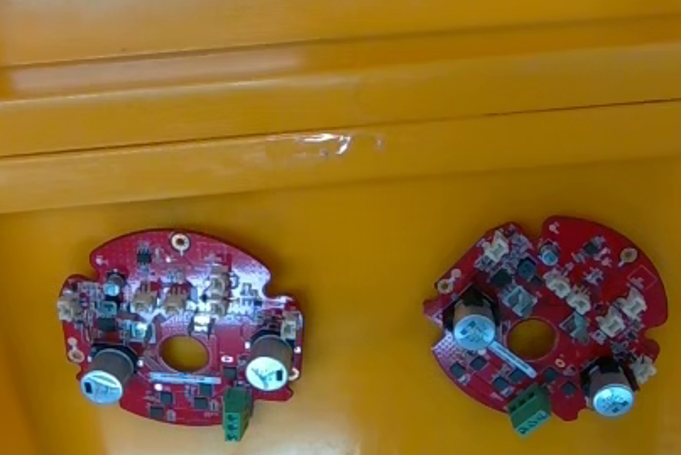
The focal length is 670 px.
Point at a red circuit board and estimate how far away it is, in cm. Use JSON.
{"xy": [590, 278], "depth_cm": 25.0}
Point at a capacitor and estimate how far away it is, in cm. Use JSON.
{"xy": [108, 374], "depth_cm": 24.4}
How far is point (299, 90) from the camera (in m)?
0.172
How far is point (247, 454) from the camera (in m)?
0.286
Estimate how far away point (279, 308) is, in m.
0.250
